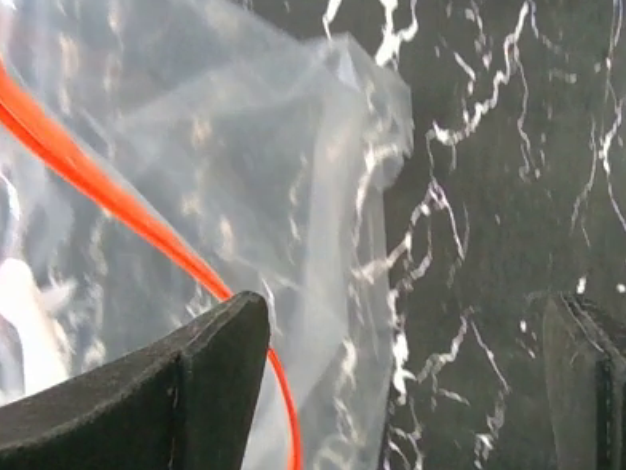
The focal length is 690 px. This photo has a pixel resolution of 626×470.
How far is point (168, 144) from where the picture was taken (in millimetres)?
477

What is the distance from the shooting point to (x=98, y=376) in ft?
0.341

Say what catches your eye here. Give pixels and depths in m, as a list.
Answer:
- bag (179, 143): 0.470 m

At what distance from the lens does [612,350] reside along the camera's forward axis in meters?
0.099

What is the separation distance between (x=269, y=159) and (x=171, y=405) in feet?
1.072

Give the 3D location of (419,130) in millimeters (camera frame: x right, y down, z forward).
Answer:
(55, -54, 355)

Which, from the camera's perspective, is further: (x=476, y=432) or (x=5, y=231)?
(x=5, y=231)

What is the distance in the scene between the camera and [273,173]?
418 mm

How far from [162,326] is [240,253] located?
3.35 inches

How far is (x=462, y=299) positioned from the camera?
0.337 m

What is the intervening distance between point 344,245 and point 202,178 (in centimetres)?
12.0

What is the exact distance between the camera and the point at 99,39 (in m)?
0.524

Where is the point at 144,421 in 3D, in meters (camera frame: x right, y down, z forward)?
(-0.020, 0.023, 0.092)

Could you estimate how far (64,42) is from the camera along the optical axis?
0.551 m

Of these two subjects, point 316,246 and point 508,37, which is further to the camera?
point 316,246

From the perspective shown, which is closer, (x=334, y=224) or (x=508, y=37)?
(x=508, y=37)

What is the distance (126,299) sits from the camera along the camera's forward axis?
0.502m
